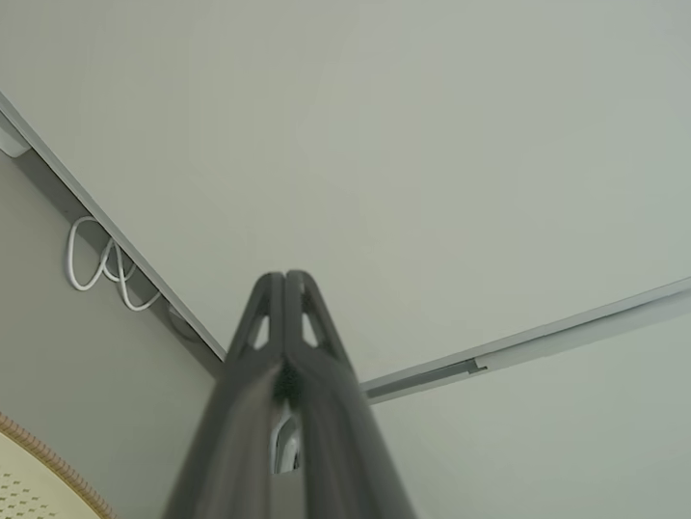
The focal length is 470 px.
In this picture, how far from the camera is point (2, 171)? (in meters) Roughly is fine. About 0.65m
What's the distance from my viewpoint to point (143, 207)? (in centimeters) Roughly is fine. About 71cm
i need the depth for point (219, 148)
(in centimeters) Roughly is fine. About 66cm
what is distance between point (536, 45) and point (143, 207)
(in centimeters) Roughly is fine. About 59cm
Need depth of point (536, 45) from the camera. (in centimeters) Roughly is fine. About 61cm
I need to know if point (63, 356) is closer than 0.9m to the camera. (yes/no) Yes
